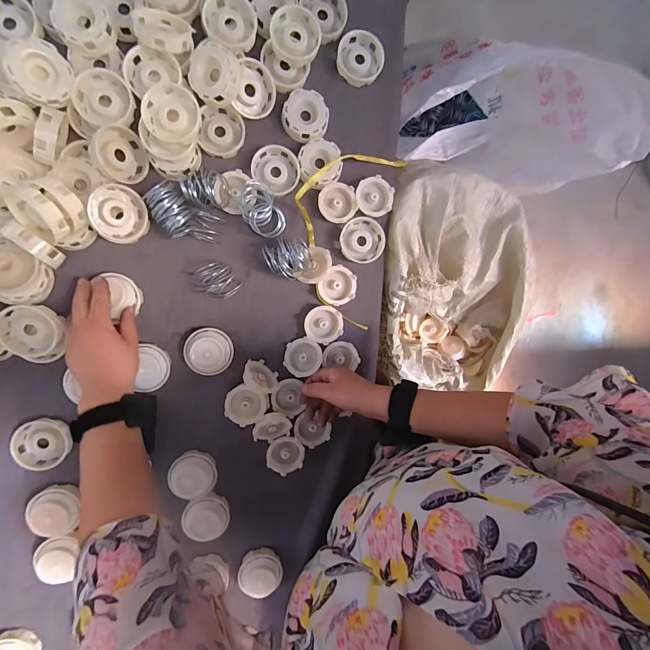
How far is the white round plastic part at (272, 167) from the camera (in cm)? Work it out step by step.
Edge pixels: (276, 144), (276, 197)
Actual span ≈ 7.0 cm
Span in the image = 197 - 144 = 53 px
Focal length ≈ 350 px
Depth = focal length × actual span / span in the image = 350 × 7.0 / 53 = 46.2 cm
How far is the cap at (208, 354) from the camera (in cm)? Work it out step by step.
Edge pixels: (182, 351), (234, 351)
Actual span ≈ 6.8 cm
Span in the image = 234 - 182 = 52 px
Depth = focal length × actual span / span in the image = 350 × 6.8 / 52 = 45.8 cm
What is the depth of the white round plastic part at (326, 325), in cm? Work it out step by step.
Edge pixels: (323, 305), (323, 345)
Actual span ≈ 5.5 cm
Span in the image = 345 - 305 = 40 px
Depth = focal length × actual span / span in the image = 350 × 5.5 / 40 = 48.1 cm
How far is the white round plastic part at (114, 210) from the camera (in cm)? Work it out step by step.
Edge pixels: (86, 213), (148, 213)
Actual span ≈ 7.4 cm
Span in the image = 148 - 86 = 62 px
Depth = focal length × actual span / span in the image = 350 × 7.4 / 62 = 41.8 cm
